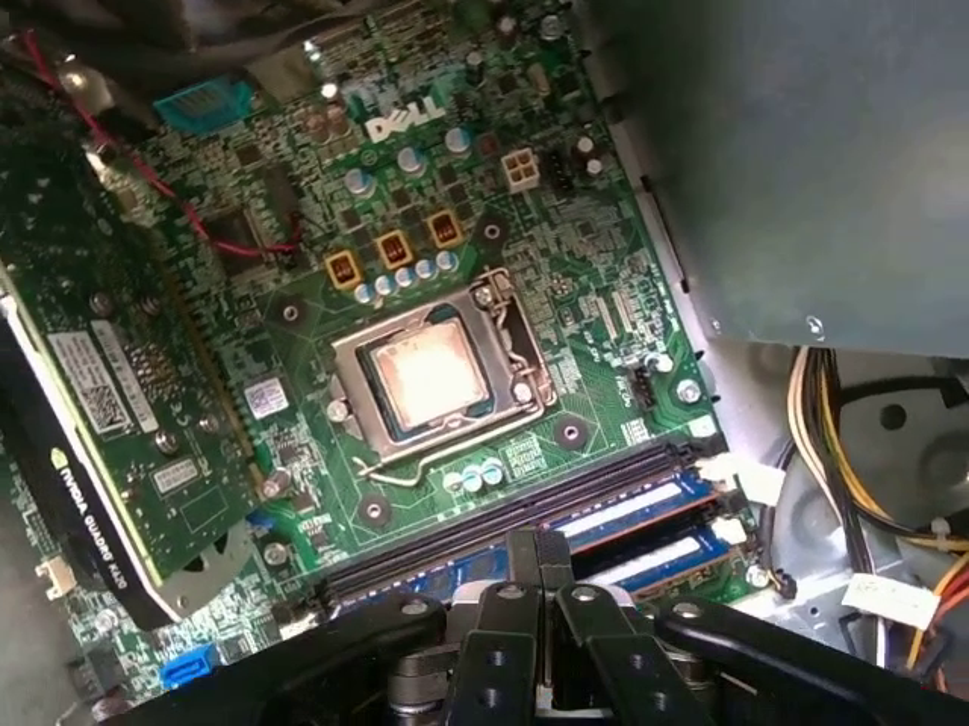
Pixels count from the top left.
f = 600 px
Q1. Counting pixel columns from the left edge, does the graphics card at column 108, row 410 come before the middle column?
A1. yes

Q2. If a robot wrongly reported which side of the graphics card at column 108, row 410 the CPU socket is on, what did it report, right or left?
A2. left

